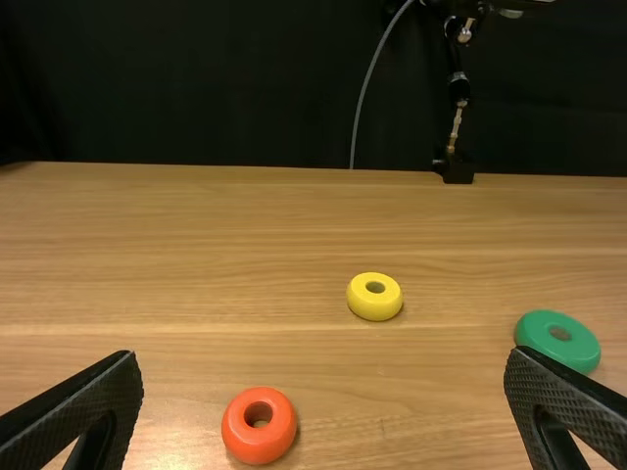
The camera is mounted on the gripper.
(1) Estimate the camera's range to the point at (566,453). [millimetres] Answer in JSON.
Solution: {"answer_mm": 64}
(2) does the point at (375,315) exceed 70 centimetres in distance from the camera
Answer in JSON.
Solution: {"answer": false}
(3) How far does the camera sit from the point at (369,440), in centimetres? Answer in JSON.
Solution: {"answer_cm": 23.0}
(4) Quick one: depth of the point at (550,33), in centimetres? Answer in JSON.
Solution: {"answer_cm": 64.4}
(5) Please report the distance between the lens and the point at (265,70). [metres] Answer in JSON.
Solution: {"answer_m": 0.631}
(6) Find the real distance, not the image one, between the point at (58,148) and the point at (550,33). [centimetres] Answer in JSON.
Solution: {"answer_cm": 87.1}
